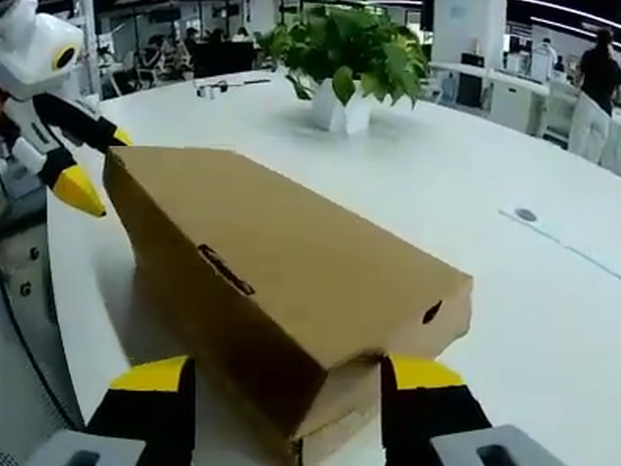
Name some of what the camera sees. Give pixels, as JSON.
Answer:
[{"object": "box", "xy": [284, 269]}]

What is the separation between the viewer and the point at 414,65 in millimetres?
659

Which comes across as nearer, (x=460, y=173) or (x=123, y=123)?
(x=460, y=173)

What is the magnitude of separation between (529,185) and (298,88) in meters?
0.59

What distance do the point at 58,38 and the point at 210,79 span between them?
149.6cm

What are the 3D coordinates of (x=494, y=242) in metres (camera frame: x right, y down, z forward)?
(0.244, 0.015, 0.390)

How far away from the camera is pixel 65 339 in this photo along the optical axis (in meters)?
0.24

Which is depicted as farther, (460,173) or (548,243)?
(460,173)

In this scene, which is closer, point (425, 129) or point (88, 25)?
point (425, 129)

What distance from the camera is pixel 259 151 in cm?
63.1

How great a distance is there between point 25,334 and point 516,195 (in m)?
0.72

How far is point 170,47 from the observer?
189.41 inches

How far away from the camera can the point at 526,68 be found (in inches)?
153.48

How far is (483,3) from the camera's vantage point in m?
3.71

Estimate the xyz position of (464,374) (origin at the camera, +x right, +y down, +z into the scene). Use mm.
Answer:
(130, 119, 237)

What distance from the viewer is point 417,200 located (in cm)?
47.7

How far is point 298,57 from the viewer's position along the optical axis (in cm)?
61.2

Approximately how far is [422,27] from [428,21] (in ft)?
0.58
